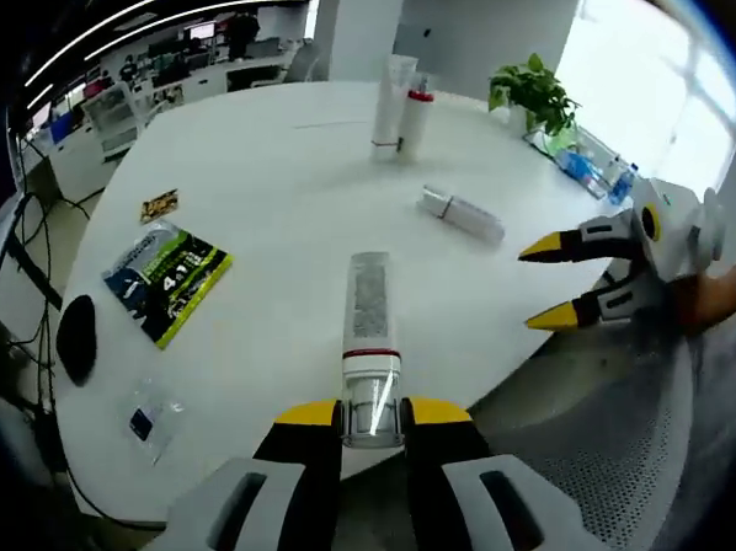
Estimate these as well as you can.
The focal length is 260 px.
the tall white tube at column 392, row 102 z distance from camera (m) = 0.321
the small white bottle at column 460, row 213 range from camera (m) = 0.305
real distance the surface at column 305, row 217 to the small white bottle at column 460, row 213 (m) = 0.188
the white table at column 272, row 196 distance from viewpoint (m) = 0.310
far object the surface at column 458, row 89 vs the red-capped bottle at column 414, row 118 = surface at column 458, row 89
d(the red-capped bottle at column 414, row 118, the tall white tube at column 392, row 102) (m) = 0.049
